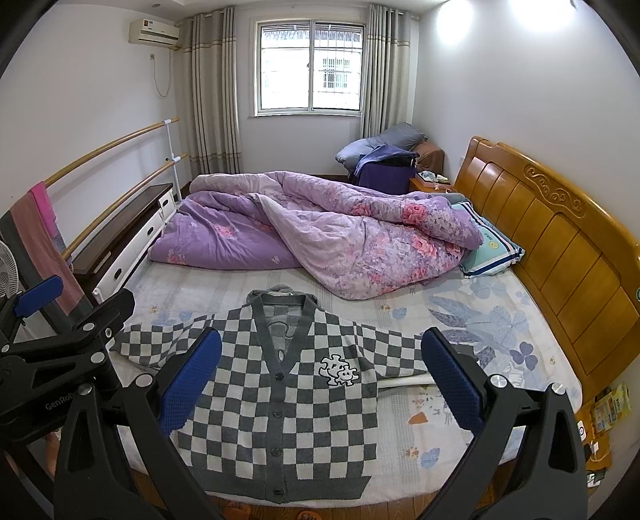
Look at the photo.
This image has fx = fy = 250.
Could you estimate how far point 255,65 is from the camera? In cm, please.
The depth is 226.1 centimeters.
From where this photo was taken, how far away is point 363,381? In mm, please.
644 millimeters, roughly.
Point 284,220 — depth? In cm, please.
Approximately 107.9 centimeters.
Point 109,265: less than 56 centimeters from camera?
No.
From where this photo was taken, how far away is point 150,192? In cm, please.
203.5 centimeters, roughly.
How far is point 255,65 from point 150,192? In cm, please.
Around 198.9 centimeters.
